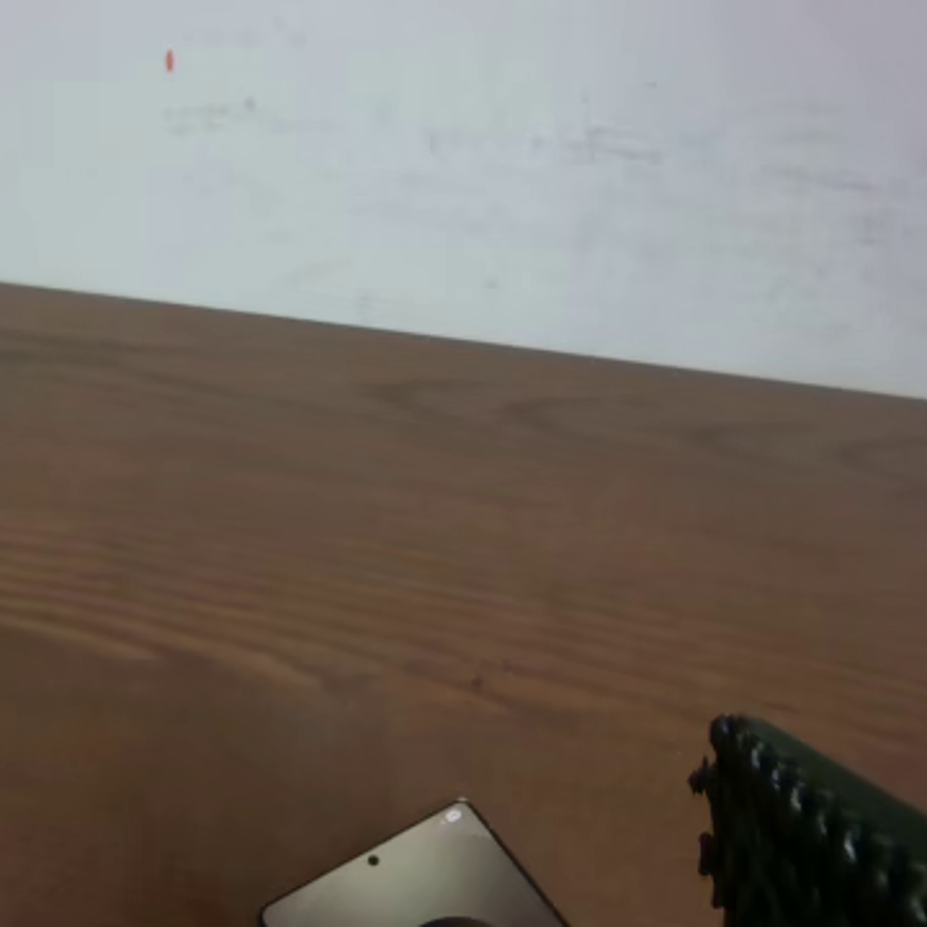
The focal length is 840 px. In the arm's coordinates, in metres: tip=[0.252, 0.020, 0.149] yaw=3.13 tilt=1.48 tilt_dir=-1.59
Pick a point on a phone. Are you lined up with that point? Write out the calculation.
Phone: at (436, 876)
Spot straight below the gripper: below the picture
Offset right in the picture ≈ 0.040 m
Offset up in the picture ≈ 0.083 m
Picture right, in the arm's axes = (cos(yaw), sin(yaw)) = (cos(3.13), sin(3.13)) = (-1.000, 0.012)
Picture up, in the arm's axes = (-sin(yaw), cos(yaw)) = (-0.012, -1.000)
Move = offset right * picture right + offset up * picture up = 0.040 * (-1.000, 0.012) + 0.083 * (-0.012, -1.000) = (-0.041, -0.083) m
Target = tip + move = (0.252, 0.020) + (-0.041, -0.083) = (0.211, -0.063) m
Distance to move = sqrt((-0.041)^2 + (-0.083)^2) = 0.093 m
Lined up (within 0.02 m)? 0.093 >= 0.02, so no
